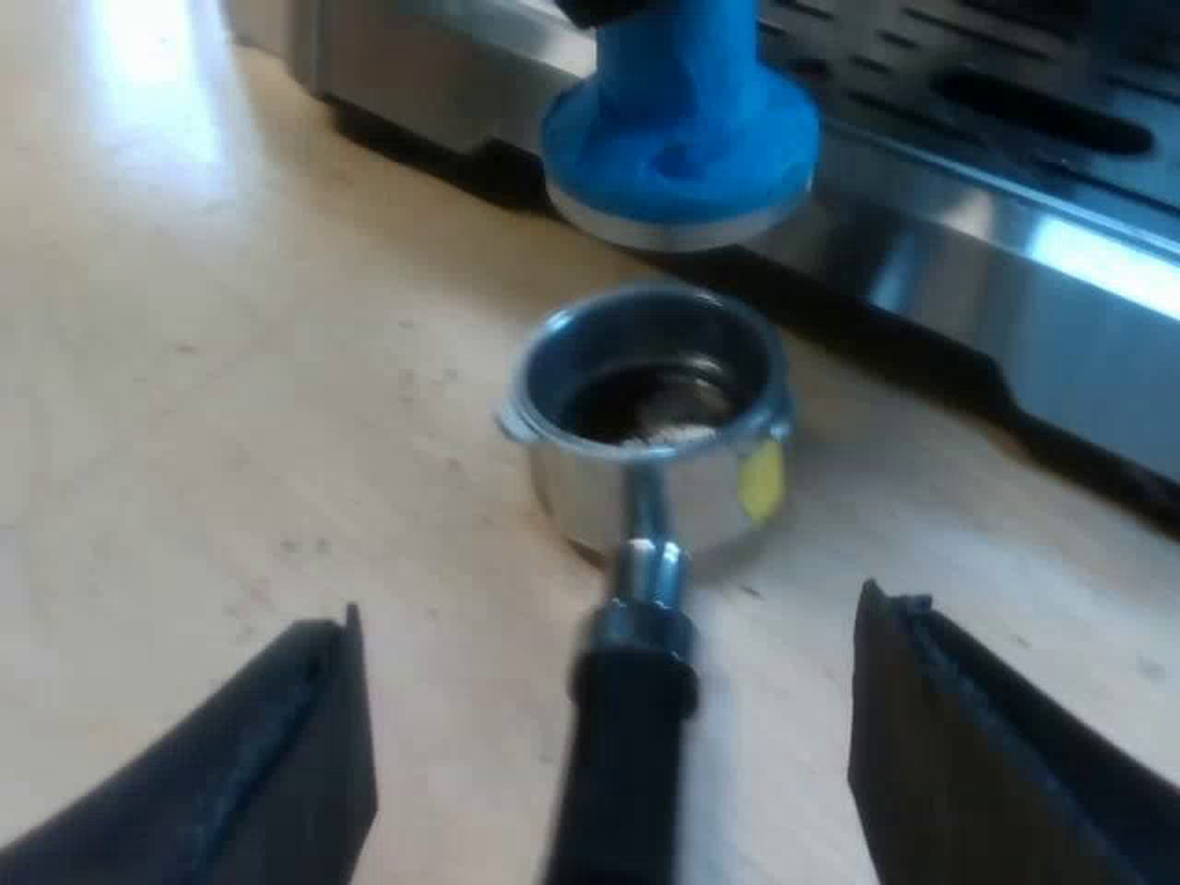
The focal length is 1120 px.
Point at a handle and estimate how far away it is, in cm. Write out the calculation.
Position in the image: (633, 692)
Edge pixels: (568, 762), (676, 776)
Apparent size = sqrt((676 - 568)^2 + (776 - 762)^2) = 109 px
Physical size ≈ 1.9 cm
Depth = focal length * physical size / apparent size = 1120 * 1.9 / 109 = 19.5 cm
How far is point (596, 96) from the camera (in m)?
0.199
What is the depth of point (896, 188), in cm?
26.1
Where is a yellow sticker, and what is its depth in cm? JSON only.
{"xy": [764, 474], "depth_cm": 22.9}
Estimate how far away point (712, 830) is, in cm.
21.2
